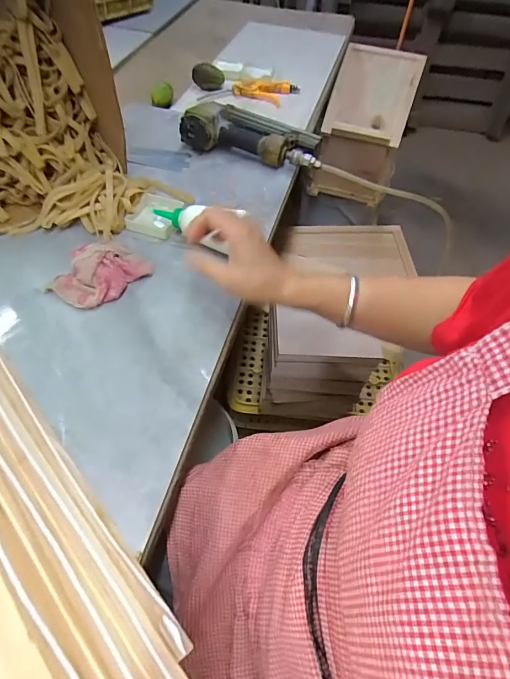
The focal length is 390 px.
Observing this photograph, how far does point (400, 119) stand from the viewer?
1.042m

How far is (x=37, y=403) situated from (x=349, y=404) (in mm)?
578

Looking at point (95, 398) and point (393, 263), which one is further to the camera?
point (393, 263)

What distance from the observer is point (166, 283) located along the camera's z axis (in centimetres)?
54.0

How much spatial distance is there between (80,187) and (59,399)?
346mm

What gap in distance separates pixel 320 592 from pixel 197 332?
1.023 feet

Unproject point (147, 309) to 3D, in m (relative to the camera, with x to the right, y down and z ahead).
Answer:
(-0.142, -0.039, 0.515)

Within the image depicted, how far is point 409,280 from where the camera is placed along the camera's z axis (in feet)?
1.352

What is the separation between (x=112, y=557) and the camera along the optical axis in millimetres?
348

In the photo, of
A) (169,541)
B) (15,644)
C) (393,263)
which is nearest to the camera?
(15,644)

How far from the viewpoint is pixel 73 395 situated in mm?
444

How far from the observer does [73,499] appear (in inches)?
14.64

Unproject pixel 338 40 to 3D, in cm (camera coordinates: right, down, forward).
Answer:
(27.6, -99.5, 130.4)

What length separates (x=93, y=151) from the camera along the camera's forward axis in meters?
0.651

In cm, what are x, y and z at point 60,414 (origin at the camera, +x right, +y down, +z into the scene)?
(-21.5, 8.3, 43.4)

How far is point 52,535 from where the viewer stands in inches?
13.09

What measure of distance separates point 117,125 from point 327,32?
965mm

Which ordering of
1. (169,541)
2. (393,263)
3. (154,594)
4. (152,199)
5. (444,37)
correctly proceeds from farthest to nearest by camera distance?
(444,37) → (393,263) → (152,199) → (169,541) → (154,594)

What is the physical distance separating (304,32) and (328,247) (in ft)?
2.179

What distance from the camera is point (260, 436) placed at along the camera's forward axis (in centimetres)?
47.2

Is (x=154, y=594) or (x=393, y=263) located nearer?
(x=154, y=594)

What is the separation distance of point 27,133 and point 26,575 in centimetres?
58.8

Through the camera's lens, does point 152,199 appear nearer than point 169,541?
No
